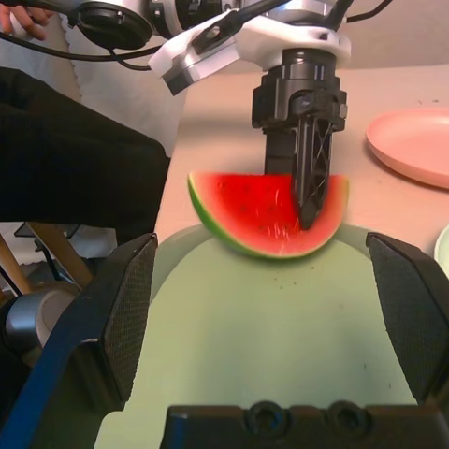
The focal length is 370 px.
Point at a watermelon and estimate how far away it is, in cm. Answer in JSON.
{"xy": [248, 210], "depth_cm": 26.2}
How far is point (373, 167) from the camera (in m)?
0.371
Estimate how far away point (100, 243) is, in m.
1.187
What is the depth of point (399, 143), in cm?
39.8
